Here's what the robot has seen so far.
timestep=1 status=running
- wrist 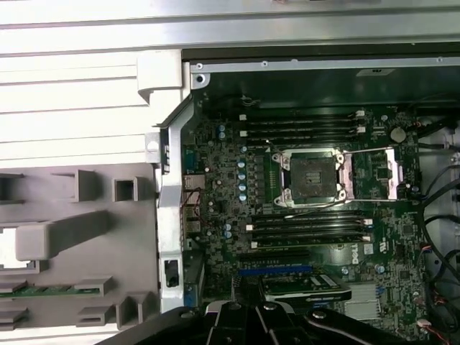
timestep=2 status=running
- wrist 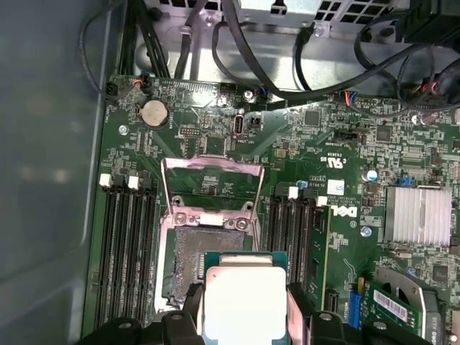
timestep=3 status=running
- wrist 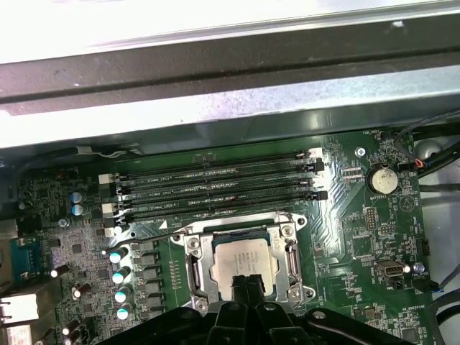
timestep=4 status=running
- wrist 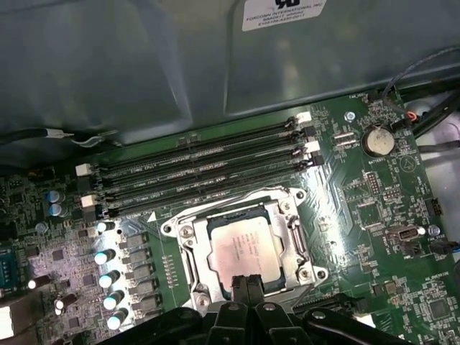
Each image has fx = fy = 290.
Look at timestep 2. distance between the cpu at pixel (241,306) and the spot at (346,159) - 5.5 inches
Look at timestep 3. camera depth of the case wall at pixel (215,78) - 2.6 inches
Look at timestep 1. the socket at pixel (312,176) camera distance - 14.2 inches
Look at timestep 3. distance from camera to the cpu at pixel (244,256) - 8.2 inches
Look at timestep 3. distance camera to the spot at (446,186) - 9.3 inches
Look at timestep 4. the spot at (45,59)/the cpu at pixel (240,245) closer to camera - the spot at (45,59)
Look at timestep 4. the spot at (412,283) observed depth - 7.8 inches
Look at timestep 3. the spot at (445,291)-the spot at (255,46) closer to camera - the spot at (255,46)
